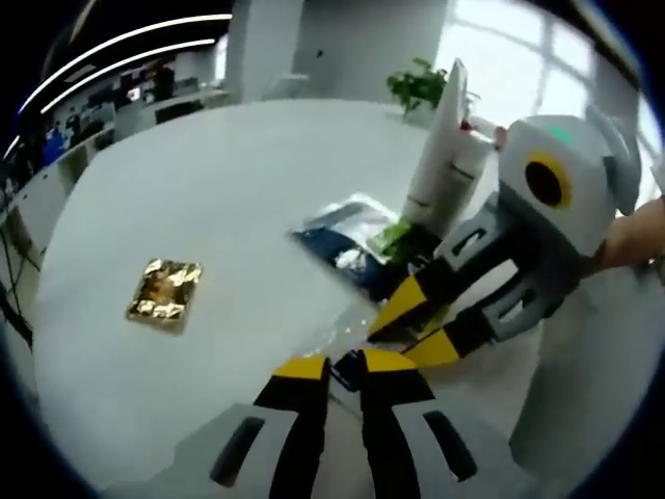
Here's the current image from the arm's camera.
### ok so the round white table seen at 208,187 and the potted plant seen at 421,85, which one is further away from the camera in this shot
the potted plant

### ok so the wrapper seen at 343,335 and the pouch seen at 348,244, which one is further away from the camera in this shot
the pouch

### ok so the flat gold sachet seen at 164,291 and the white tube seen at 449,156, which one is further away from the camera in this shot
the white tube

### ok so the spot at 221,183 and the spot at 229,372, which one is further away from the camera in this shot
the spot at 221,183

### ok so the spot at 328,81 and the spot at 482,343, which one is further away from the camera in this shot
the spot at 328,81

### ok so the spot at 299,71 and the spot at 256,364, which one is further away from the camera in this shot
the spot at 299,71

